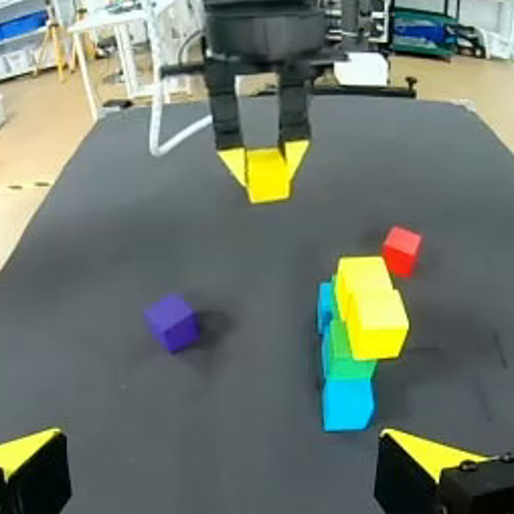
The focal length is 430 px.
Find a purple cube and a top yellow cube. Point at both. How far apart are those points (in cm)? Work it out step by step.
Purple cube: pixel (173, 320), depth ≈ 32.9 cm
Top yellow cube: pixel (357, 272), depth ≈ 26.6 cm
Difference across the image ≈ 13.1 cm
Depth difference = 32.9 − 26.6 = 6.3 cm
Straight-line distance = √(difference across the image² + depth difference²) = √(13.1² + 6.3²) = 14.5 cm
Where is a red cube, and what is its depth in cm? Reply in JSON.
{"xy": [401, 245], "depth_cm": 37.2}
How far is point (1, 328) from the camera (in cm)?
37.6
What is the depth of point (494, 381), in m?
0.29
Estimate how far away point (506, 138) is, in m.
2.12
